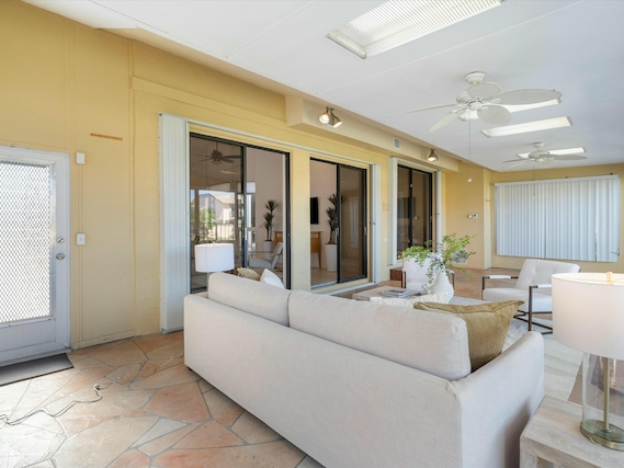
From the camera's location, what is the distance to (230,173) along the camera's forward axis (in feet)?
16.1

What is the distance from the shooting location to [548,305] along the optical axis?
3.94 meters

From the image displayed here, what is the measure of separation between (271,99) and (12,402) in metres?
4.62

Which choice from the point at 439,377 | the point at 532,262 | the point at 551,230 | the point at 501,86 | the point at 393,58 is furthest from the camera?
the point at 551,230

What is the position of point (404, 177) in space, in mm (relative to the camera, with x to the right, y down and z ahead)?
(2351, -1457, 8590)

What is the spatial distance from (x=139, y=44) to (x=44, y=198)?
2.04 metres

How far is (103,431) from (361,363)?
1.79m

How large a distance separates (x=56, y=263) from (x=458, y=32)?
4.28 m

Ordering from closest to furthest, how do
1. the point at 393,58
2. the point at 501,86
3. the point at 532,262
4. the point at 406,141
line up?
the point at 393,58, the point at 501,86, the point at 532,262, the point at 406,141

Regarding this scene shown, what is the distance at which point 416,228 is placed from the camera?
9102 millimetres

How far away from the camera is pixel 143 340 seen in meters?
3.78

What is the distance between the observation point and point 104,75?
12.0 ft

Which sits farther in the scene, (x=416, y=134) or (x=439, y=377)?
(x=416, y=134)

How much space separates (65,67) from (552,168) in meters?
10.3

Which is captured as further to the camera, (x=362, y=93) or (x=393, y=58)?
(x=362, y=93)

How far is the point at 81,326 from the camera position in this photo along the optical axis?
11.6 ft

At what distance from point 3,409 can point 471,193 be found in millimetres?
10180

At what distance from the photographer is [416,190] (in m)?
9.02

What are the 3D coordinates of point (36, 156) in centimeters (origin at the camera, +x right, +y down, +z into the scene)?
(-269, -76, 326)

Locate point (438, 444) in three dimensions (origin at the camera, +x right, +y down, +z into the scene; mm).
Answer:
(481, 804, 1284)

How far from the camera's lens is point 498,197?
9812 millimetres

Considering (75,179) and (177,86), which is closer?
(75,179)

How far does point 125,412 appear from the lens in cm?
233
